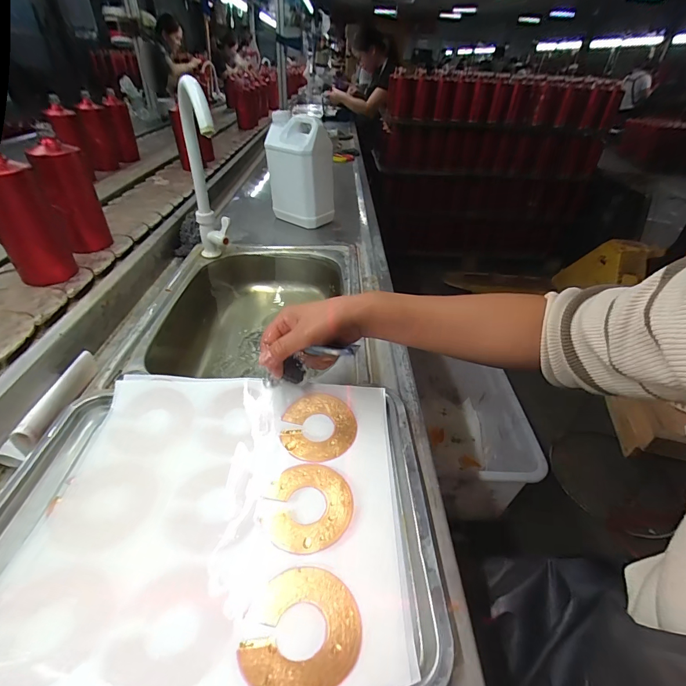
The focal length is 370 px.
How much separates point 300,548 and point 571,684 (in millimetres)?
224

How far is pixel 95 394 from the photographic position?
1.451 ft

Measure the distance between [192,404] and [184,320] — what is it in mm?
354

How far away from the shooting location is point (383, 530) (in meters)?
0.319

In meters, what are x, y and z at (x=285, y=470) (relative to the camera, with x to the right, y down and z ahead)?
(-0.058, 0.128, 0.370)

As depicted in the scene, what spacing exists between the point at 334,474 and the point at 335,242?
0.581m

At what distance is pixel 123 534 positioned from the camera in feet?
1.045

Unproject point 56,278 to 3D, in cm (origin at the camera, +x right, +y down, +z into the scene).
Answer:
(-49.0, -11.1, 63.1)

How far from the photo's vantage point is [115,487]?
1.164 feet

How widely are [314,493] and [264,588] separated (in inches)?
3.38

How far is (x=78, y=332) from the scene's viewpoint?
0.520m

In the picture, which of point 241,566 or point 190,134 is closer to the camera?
point 241,566

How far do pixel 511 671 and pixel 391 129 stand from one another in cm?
217.2

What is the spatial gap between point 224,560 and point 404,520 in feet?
0.505

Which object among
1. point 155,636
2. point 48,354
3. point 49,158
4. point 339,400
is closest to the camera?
point 155,636

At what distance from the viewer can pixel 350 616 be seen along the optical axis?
0.268 metres

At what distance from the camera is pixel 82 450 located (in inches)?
15.35

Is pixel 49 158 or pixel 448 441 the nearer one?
pixel 49 158

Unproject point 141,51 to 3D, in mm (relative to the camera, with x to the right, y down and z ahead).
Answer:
(-1139, -1644, 2083)

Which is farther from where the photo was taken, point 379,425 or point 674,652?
point 379,425

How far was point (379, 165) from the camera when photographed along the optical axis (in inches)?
87.94

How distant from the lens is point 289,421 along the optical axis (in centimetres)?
41.5

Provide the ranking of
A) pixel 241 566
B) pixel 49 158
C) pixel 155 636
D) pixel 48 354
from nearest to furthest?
pixel 155 636, pixel 241 566, pixel 48 354, pixel 49 158
